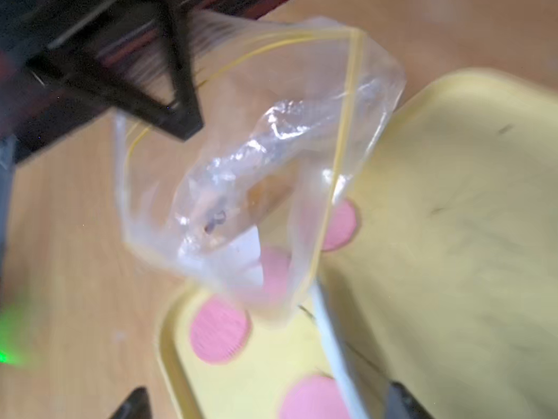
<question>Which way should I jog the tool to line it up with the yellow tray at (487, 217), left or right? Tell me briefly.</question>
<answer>The yellow tray at (487, 217) lies to the gripper's right.</answer>
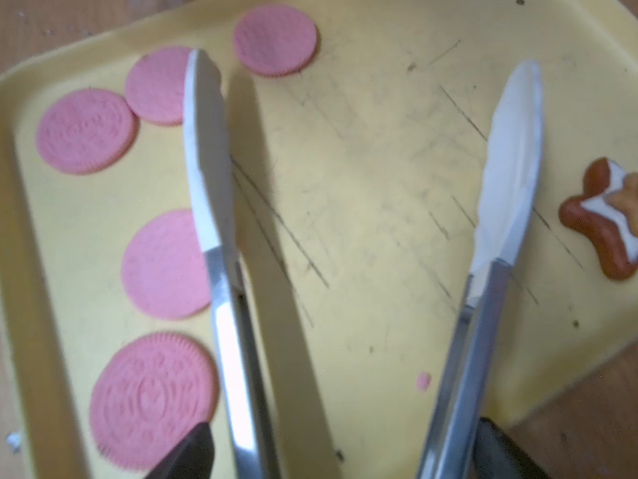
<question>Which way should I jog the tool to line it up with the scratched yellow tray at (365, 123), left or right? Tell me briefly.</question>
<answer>The scratched yellow tray at (365, 123) lies to the gripper's right.</answer>
